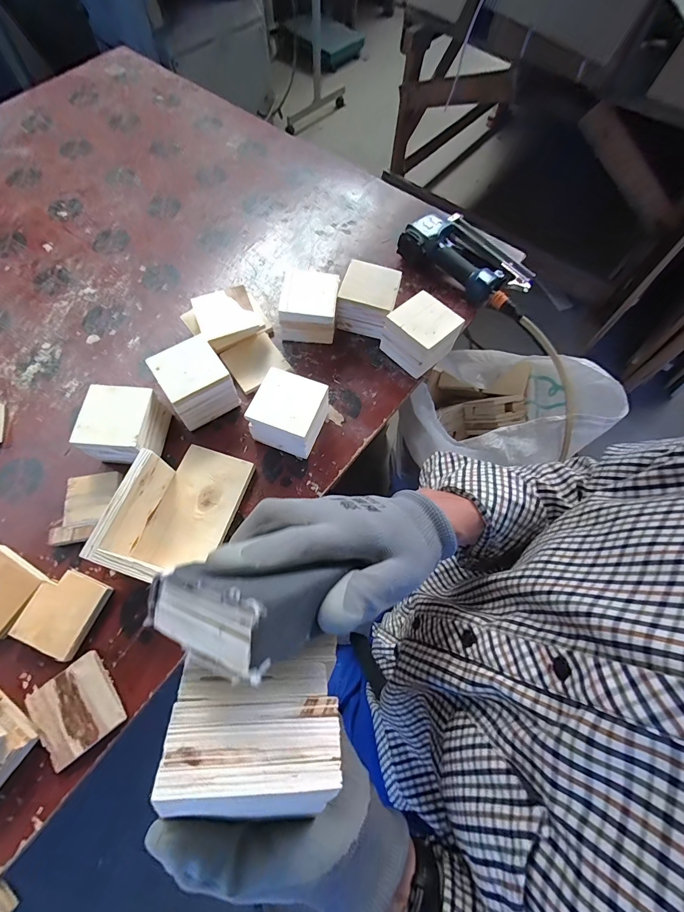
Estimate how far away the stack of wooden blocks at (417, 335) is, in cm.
62.2
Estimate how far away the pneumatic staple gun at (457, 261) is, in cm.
71.4
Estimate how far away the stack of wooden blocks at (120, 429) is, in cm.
53.5
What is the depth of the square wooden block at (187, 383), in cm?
56.5
